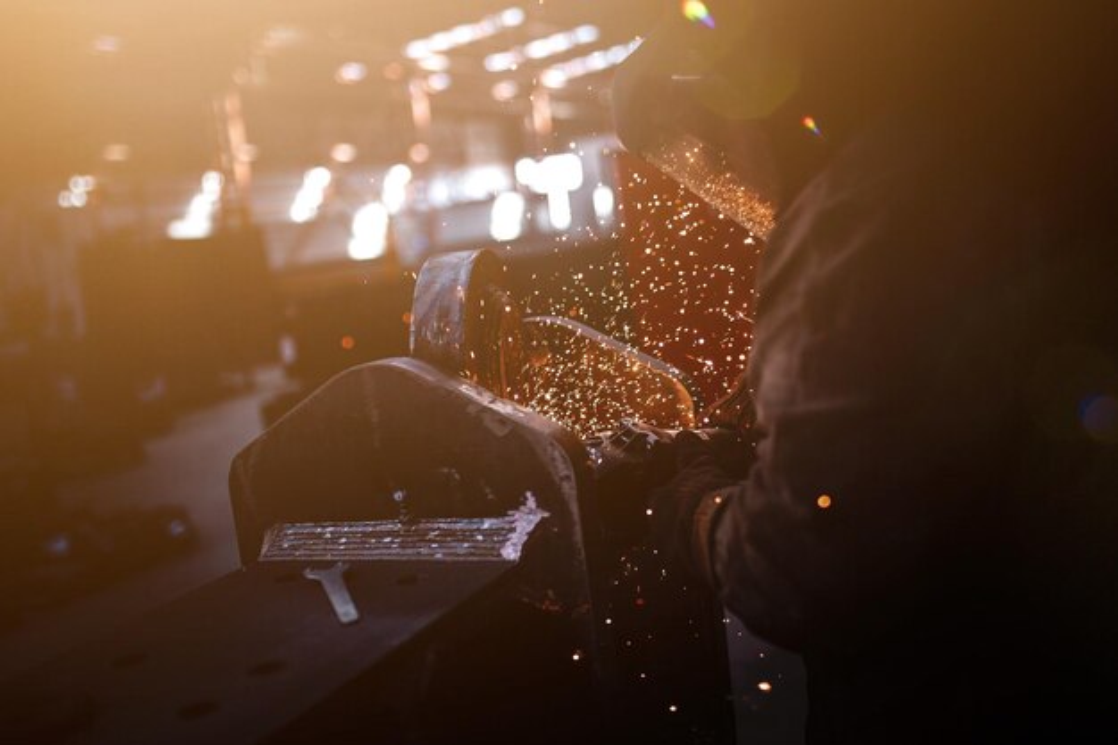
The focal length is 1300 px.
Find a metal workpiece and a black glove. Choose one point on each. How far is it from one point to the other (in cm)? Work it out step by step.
Metal workpiece: pixel (417, 477), depth ≈ 143.5 cm
Black glove: pixel (692, 488), depth ≈ 123.9 cm
Gap in the image plane ≈ 28.4 cm
Depth gap = 143.5 − 123.9 = 19.6 cm
Total distance = √(gap in the image plane² + depth gap²) = √(28.4² + 19.6²) = 34.5 cm
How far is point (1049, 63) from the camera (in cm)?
104.6
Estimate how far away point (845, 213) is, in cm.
103.8
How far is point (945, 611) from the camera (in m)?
1.092
